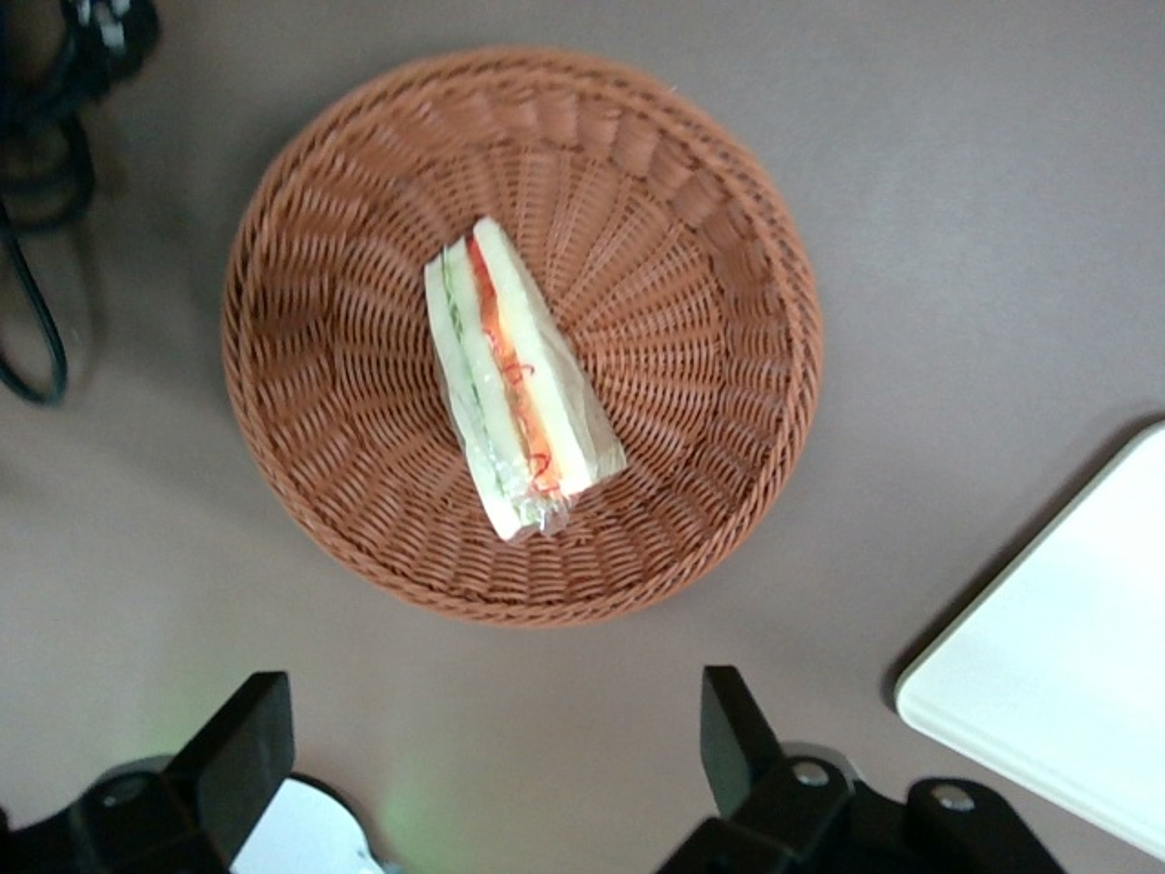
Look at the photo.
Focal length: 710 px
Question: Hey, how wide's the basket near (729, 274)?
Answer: 29.1 cm.

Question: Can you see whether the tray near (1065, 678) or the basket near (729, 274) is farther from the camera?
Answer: The tray.

